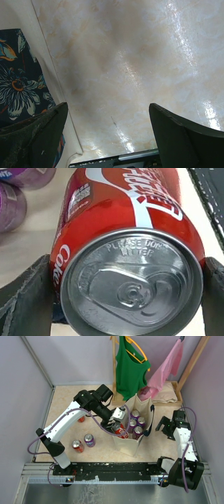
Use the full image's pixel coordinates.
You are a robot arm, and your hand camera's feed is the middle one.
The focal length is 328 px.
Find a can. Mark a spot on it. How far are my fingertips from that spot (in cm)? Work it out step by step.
Where the fingertips would meet: pixel (130, 266), depth: about 14.9 cm
Can: pixel (125, 232), depth: about 11.1 cm
Forward = object depth - fingertip depth = 11.1 - 14.9 = -3.8 cm
Right of the fingertips: about -0.2 cm
Down from the fingertips: about -1.6 cm
Straight-line distance = sqrt(forward^2 + right^2 + down^2) = sqrt((-3.8)^2 + (-0.2)^2 + (-1.6)^2) = 4.1 cm
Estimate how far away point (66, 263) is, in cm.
11.8
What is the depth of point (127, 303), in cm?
12.3
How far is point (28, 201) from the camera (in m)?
0.420
